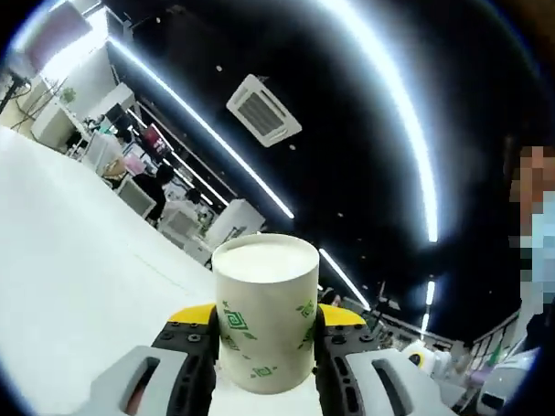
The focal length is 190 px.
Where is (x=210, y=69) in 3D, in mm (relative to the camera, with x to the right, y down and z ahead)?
(-983, -2127, 2283)

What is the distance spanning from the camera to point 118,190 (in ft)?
4.934

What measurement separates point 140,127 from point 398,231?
847.1cm

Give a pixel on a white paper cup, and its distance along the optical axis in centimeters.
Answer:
(262, 324), 7.5 centimeters

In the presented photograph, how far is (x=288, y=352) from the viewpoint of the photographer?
3.05 inches

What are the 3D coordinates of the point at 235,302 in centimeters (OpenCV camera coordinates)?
(-1.8, 4.1, 7.7)

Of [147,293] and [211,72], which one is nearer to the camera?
[147,293]

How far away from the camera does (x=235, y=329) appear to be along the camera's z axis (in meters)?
0.078

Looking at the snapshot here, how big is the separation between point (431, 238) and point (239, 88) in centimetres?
339.8

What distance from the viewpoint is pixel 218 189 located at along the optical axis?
6.271 meters

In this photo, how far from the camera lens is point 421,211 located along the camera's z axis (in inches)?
82.04

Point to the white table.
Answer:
(54, 264)

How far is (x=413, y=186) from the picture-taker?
6.344 feet

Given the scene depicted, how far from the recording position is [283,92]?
2.067m

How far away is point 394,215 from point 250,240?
2.986 meters

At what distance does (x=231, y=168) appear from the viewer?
4.915m

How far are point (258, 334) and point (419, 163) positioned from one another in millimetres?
2235

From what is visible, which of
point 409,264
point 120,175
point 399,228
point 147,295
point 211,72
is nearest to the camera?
point 147,295

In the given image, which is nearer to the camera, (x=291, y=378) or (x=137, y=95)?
(x=291, y=378)
